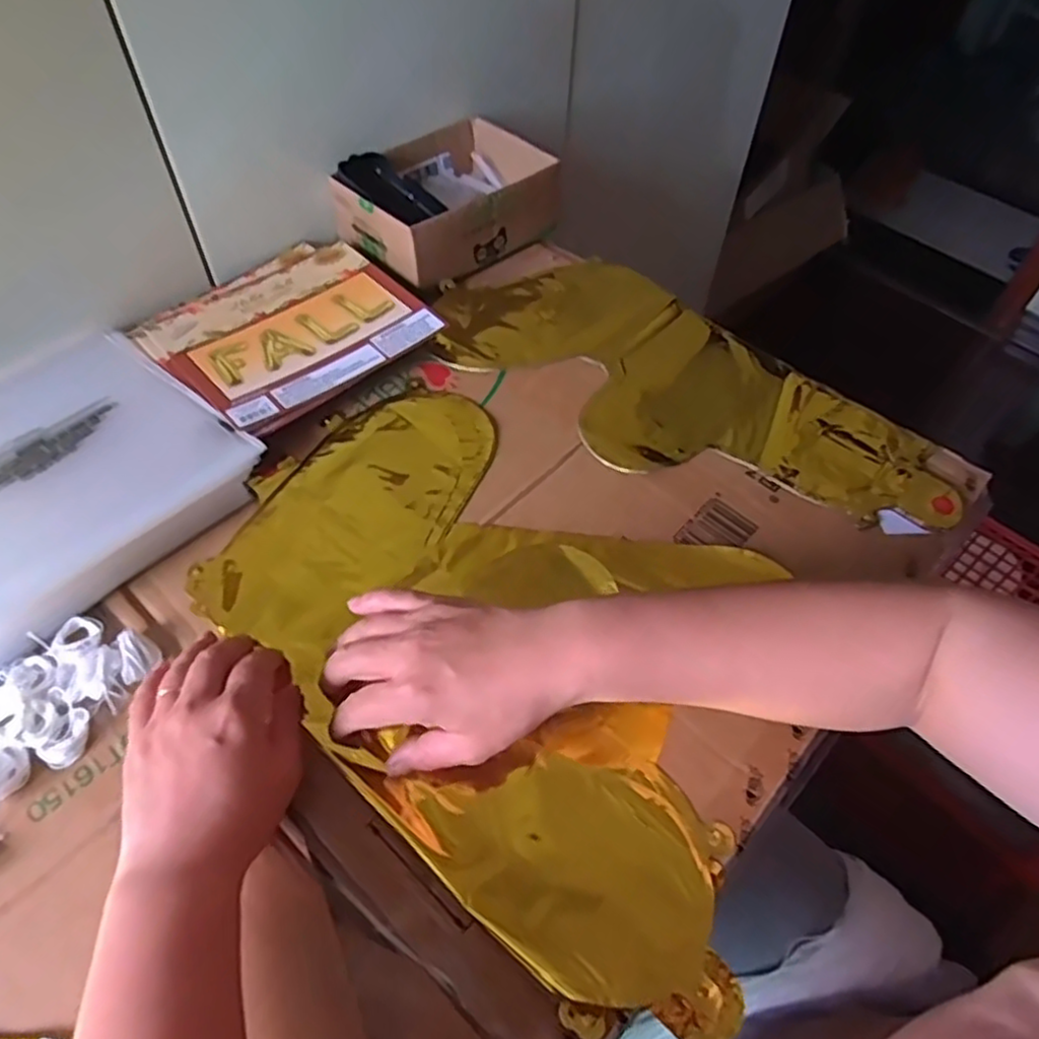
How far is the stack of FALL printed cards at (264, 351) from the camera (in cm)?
58.1
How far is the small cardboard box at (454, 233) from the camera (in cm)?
68.7
